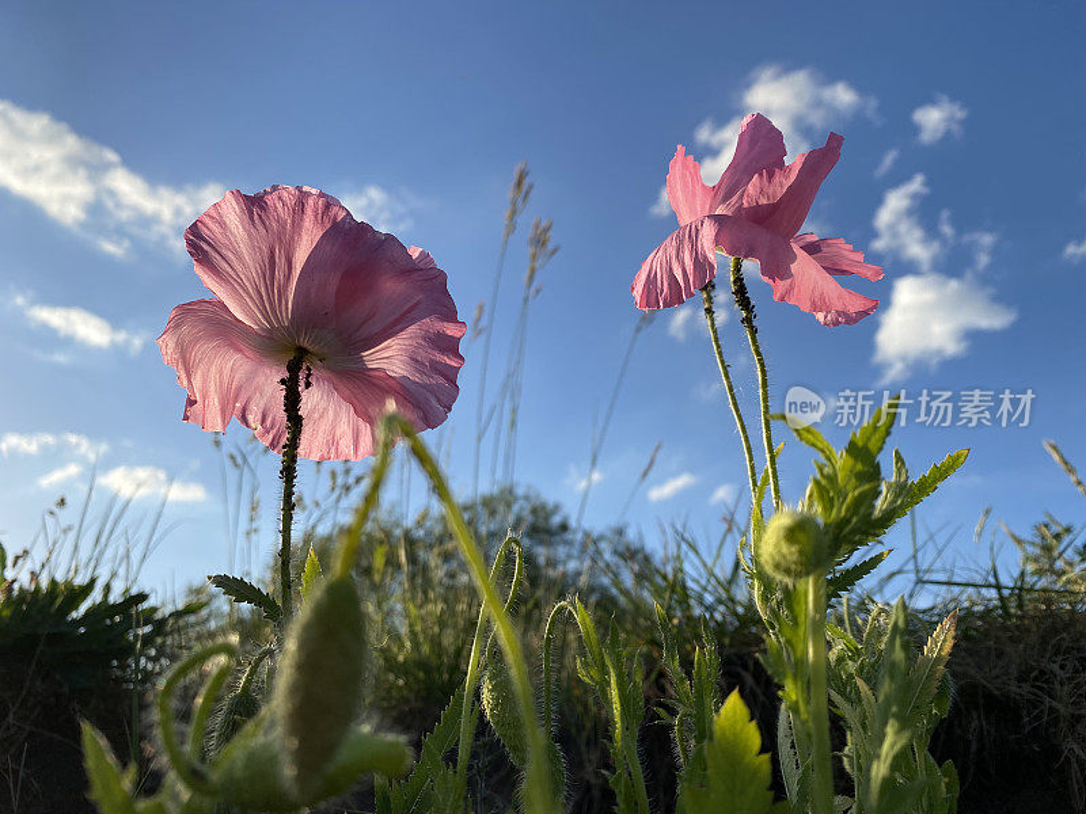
The point at column 360, row 285 lies at roughly 29.8 cm from the camera.
The camera sees the pink flower @ column 319, row 314 at a depth of 29.8 cm.
Looking through the camera, the point at column 429, row 349 is about 32.0 cm away.
In this image, the depth of the point at column 793, row 200 is roughly 31.2 cm.
The point at column 426, row 369 is at a depth of 32.1 cm.
